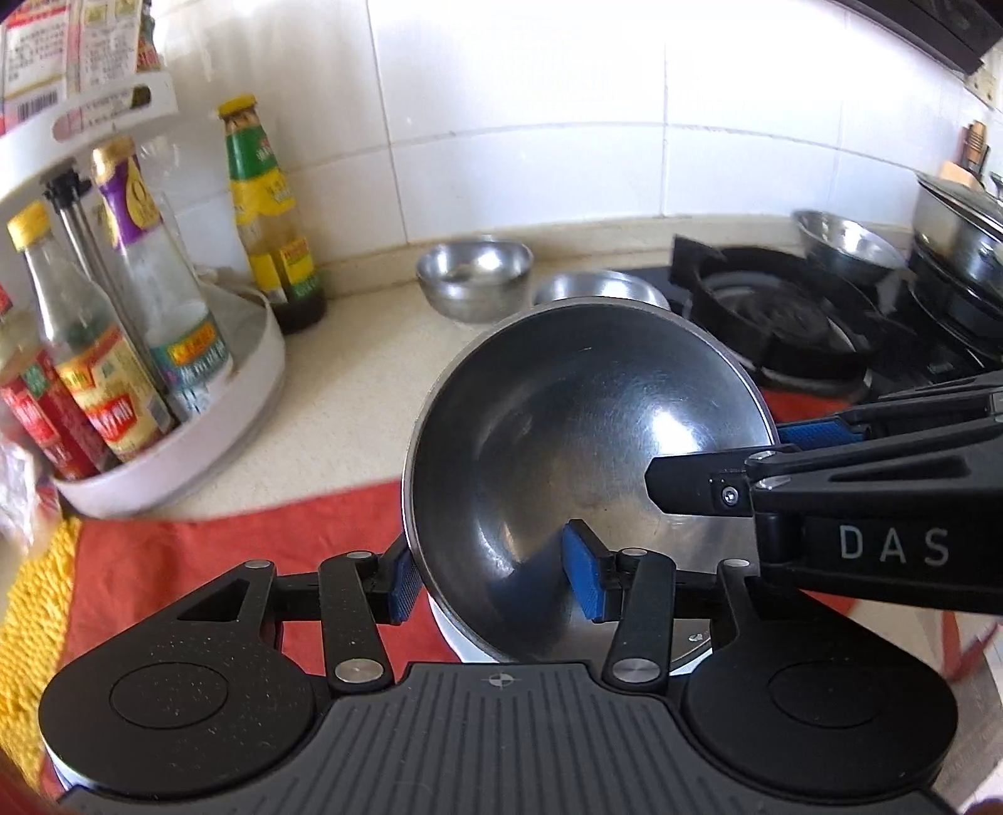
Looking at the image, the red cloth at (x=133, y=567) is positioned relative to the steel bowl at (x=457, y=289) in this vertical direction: down.
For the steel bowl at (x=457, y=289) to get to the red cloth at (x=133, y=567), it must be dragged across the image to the left.
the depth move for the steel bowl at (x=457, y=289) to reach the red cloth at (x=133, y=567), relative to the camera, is closer
